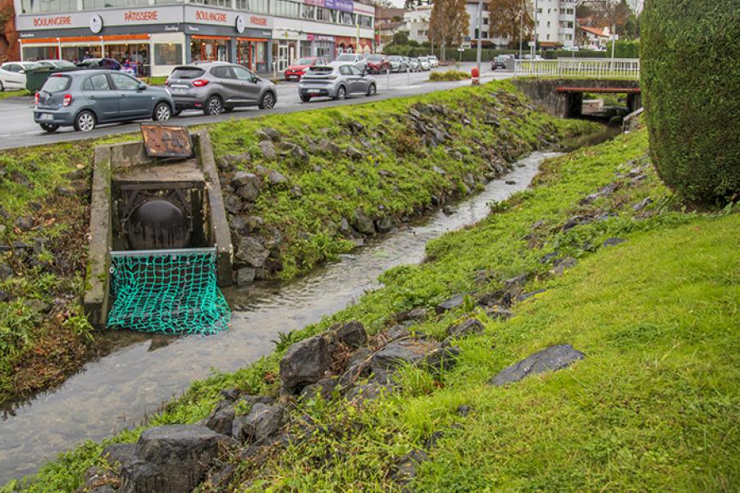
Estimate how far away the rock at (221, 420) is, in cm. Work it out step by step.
Opposite edges: (231, 403), (215, 432)
Physical size ~ 28.7 cm
Apparent size = sqrt((231 - 215)**2 + (432 - 403)**2) = 33 px
Focal length ~ 680 px
Distance from the camera = focal length * physical size / apparent size = 680 * 28.7 / 33 = 591.4 cm
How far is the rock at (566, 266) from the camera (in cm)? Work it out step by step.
Opposite edges: (554, 272), (576, 258)
Physical size ~ 28.7 cm
Apparent size = sqrt((576 - 554)**2 + (272 - 258)**2) = 26 px
Distance from the camera = focal length * physical size / apparent size = 680 * 28.7 / 26 = 750.6 cm
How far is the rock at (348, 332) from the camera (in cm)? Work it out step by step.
Opposite edges: (333, 335), (367, 335)
Physical size ~ 33.6 cm
Apparent size = 367 - 333 = 34 px
Distance from the camera = focal length * physical size / apparent size = 680 * 33.6 / 34 = 672.0 cm
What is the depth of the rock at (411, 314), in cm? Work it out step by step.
Opposite edges: (395, 318), (427, 312)
Physical size ~ 38.4 cm
Apparent size = sqrt((427 - 395)**2 + (318 - 312)**2) = 33 px
Distance from the camera = focal length * physical size / apparent size = 680 * 38.4 / 33 = 791.3 cm
